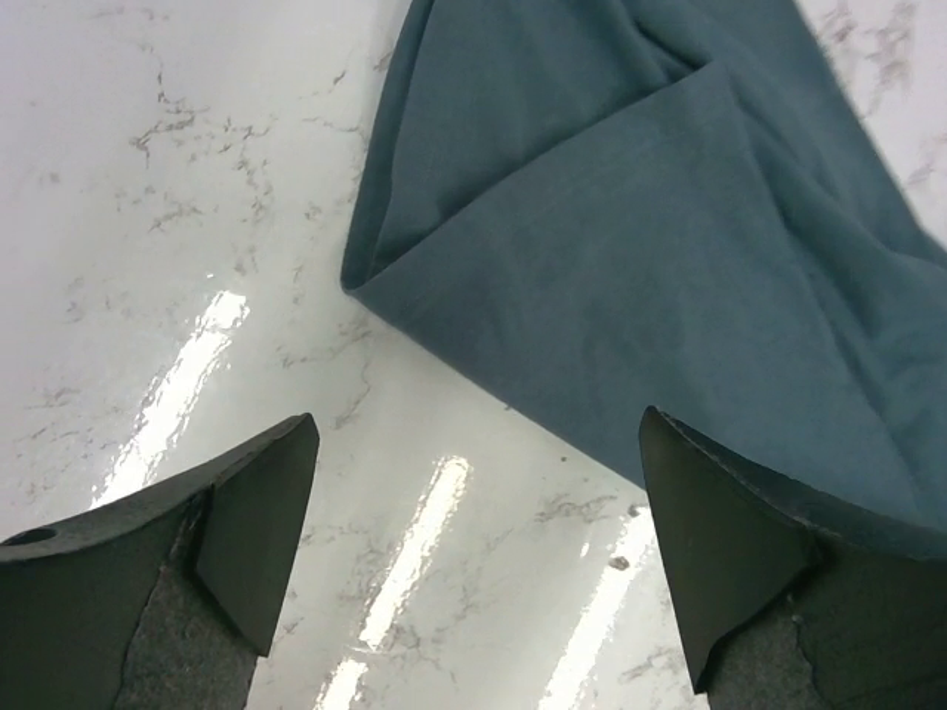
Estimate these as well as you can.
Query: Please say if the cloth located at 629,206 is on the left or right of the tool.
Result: Right
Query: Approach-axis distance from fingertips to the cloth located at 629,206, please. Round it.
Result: 14 cm
